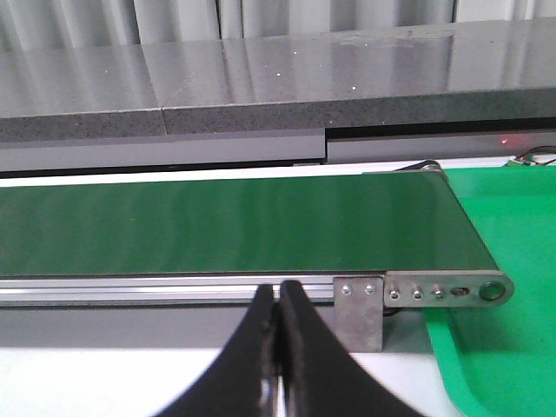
Query: How far off is the surface at 465,18 from whoever took this picture? I need it in cm. Answer in a sentence.
Result: In camera coordinates, the surface at 465,18 has a depth of 105.4 cm.
Query: Please report the distance between the lens and the metal bracket near 360,308. I need it in cm. Answer in a sentence.
Result: The metal bracket near 360,308 lies at roughly 29.8 cm from the camera.
Query: Can you tell if the surface at 155,337 is more than 20 cm away from the camera? True or false?
Result: True.
Query: Distance from the surface at 162,36 to the metal bracket near 360,308? I need it in cm. Answer in a sentence.
Result: The distance separating the metal bracket near 360,308 and the surface at 162,36 is roughly 104.1 cm.
Query: Tell me: the surface at 546,155 or the green tray near 495,347, which is nearer the camera? Answer in a sentence.
Result: Of the surface at 546,155 and the green tray near 495,347, the one in front from the camera's view is the green tray near 495,347.
Query: Using depth, how far is the green tray near 495,347 from the surface at 546,155? I need it in cm. Answer in a sentence.
Result: The green tray near 495,347 and the surface at 546,155 are 36.1 cm apart.
Query: How much is the distance from the surface at 546,89 to the surface at 465,18? I need it in cm. Answer in a sentence.
Result: The actual distance between the surface at 546,89 and the surface at 465,18 is close to 62.2 cm.
